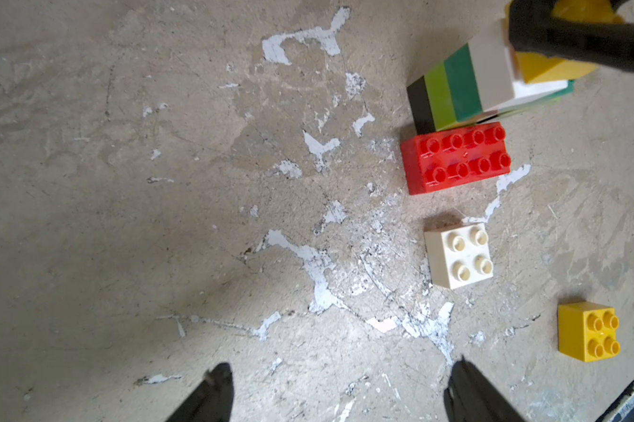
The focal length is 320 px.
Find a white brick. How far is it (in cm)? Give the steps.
Location: (459, 257)
Edge pixels: (429, 261), (489, 251)
Apparent size = √((489 − 429)² + (261 − 251)²) = 61 px
Real size ≈ 3.6 cm
Depth = focal length × real size ÷ apparent size = 320 × 3.6 ÷ 61 = 18.9 cm
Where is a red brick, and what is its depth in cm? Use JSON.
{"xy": [456, 158], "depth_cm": 19.1}
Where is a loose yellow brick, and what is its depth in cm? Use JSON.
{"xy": [586, 331], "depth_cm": 21.6}
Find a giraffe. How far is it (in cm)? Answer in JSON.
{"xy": [469, 84], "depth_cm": 15.7}
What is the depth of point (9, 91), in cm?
14.1
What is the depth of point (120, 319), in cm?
14.8
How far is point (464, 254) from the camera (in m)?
0.188
